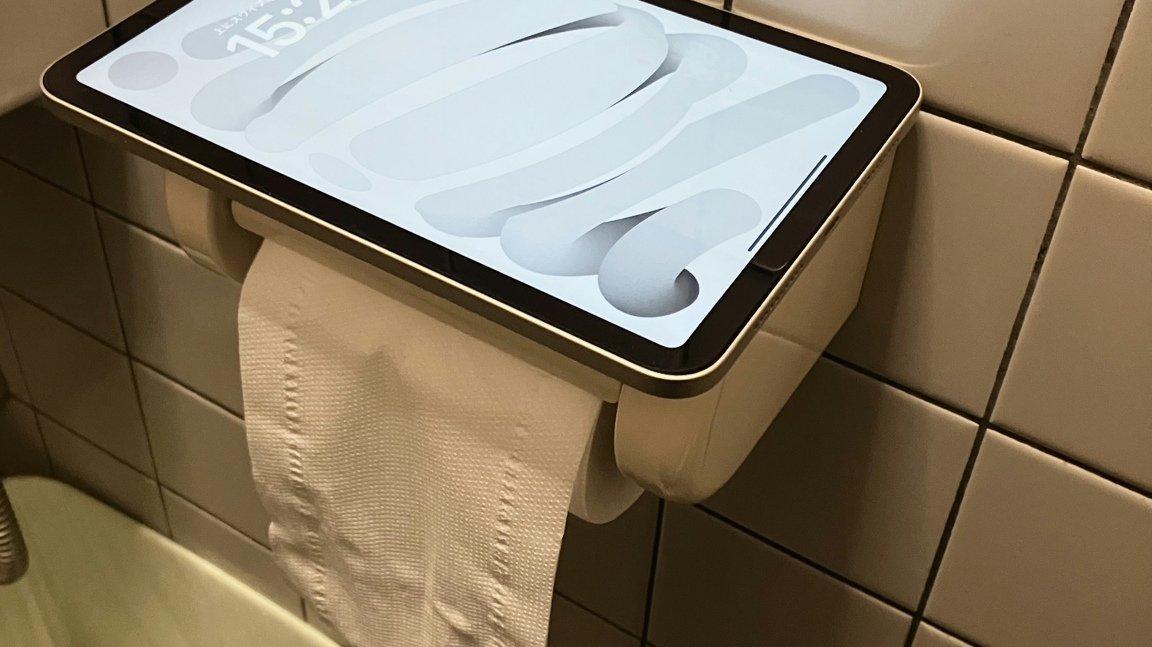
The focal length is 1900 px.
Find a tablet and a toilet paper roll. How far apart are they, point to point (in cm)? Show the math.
Tablet: at (502, 124), depth ~ 57.9 cm
Toilet paper roll: at (414, 482), depth ~ 63.4 cm
Offset across the image ~ 12.0 cm
Depth offset = 63.4 - 57.9 = 5.5 cm
Straight-line distance = sqrt(offset across the image**2 + depth offset**2) = sqrt(12.0**2 + 5.5**2) = 13.2 cm
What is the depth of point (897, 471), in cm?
68.7
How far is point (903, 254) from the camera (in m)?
0.64
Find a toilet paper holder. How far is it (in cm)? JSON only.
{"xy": [628, 413], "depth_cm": 56.2}
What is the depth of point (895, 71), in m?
0.60
